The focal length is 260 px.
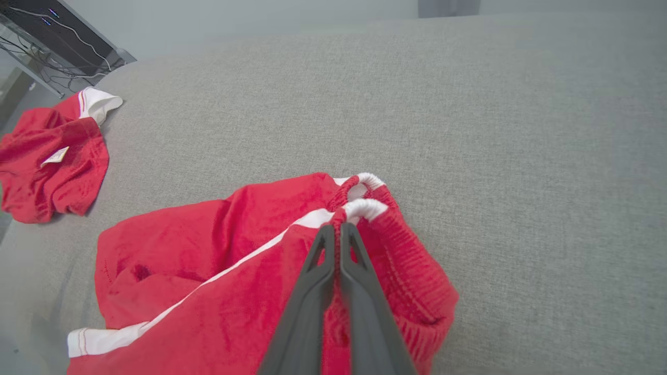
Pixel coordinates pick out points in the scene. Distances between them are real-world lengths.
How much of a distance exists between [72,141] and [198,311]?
0.345m

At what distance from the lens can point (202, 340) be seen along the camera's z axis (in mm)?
153

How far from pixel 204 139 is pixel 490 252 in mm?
287

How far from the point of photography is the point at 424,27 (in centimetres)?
27.2

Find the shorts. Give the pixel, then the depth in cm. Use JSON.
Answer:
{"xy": [209, 260], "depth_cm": 19.6}

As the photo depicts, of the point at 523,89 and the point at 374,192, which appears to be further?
the point at 523,89

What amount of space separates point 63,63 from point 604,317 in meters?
1.751

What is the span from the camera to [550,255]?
0.492 ft

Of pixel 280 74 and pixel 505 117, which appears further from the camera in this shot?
pixel 280 74

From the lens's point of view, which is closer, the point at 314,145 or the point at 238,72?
the point at 314,145

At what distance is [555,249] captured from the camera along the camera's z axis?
0.150 m

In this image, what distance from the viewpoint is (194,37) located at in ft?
2.334

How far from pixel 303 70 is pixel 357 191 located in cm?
19.1

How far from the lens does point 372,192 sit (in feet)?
0.553

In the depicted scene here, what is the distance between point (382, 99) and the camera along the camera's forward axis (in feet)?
0.782

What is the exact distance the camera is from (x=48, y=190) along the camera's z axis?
0.301 metres

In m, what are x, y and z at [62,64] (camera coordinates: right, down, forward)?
(-1.200, -0.544, 1.079)

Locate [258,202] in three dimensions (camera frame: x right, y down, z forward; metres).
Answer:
(-0.060, 0.013, 0.210)
